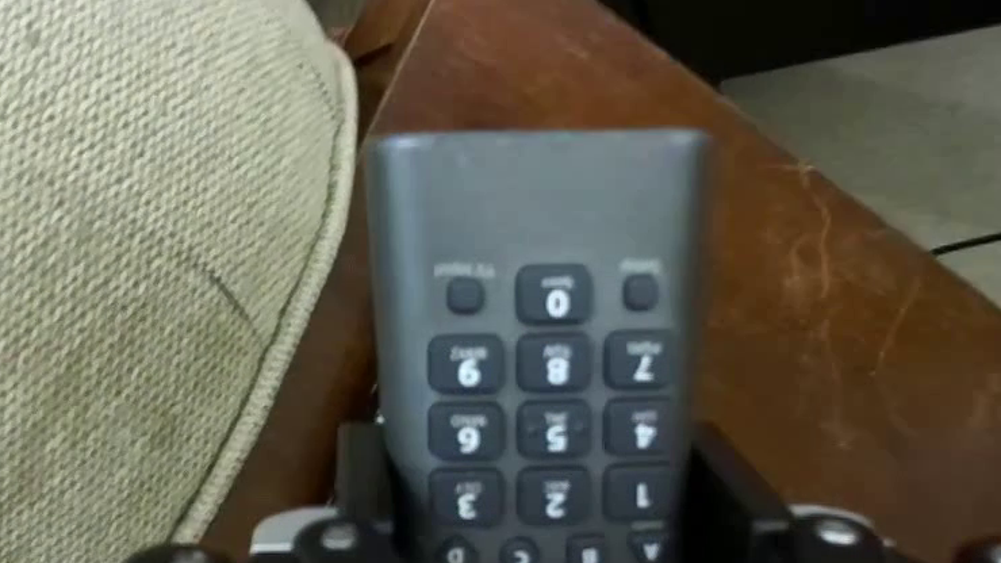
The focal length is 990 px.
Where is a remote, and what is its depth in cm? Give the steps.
Pixel: (534, 225)
Edges: (382, 411), (689, 411)
Size in pixels = 689 − 382 = 307 px
Real size ≈ 4.6 cm
Depth = focal length × real size ÷ size in pixels = 990 × 4.6 ÷ 307 = 14.8 cm
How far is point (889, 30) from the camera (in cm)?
72.8
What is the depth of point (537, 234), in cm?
14.4
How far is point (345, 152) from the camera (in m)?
0.34
